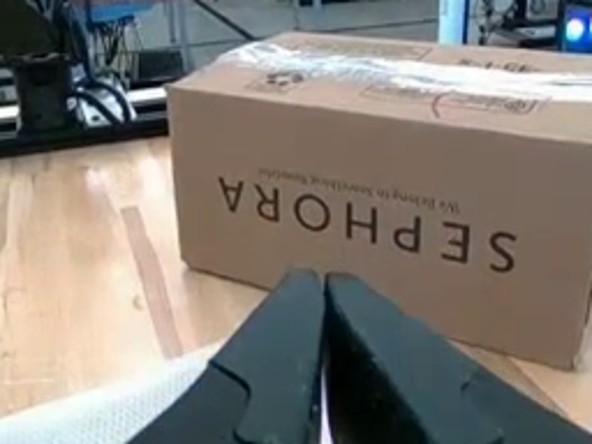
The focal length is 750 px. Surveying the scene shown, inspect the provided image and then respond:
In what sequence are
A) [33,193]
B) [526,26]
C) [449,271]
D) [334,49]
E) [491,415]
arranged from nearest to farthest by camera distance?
[491,415], [449,271], [334,49], [33,193], [526,26]

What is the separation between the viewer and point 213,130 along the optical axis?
444 mm

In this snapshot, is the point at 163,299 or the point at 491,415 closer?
the point at 491,415

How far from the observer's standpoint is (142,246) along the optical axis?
0.534m

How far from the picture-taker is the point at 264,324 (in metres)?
0.085

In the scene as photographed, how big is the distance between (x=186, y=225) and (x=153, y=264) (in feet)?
0.141

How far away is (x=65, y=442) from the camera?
346 millimetres

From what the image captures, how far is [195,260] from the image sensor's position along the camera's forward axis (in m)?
0.494

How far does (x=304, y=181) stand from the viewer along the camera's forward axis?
428 mm

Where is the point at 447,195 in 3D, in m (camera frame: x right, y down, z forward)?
(0.077, -0.014, 0.389)

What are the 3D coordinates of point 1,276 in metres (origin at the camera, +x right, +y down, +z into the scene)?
(-0.199, 0.036, 0.500)

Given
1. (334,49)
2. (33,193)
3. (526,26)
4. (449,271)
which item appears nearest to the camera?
(449,271)

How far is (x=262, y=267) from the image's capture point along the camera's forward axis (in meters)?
0.467

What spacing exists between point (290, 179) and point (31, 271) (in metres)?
0.198

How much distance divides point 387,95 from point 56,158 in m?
0.393

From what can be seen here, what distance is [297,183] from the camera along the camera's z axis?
43.0cm

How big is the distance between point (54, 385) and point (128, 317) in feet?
0.222

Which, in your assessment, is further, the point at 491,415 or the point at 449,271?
the point at 449,271

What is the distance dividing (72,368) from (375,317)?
35.2 cm

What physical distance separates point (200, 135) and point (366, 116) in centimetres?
11.0

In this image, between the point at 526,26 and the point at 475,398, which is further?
the point at 526,26

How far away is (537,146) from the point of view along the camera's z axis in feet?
1.171

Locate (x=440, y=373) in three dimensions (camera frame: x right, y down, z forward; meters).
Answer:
(0.014, 0.014, 0.074)
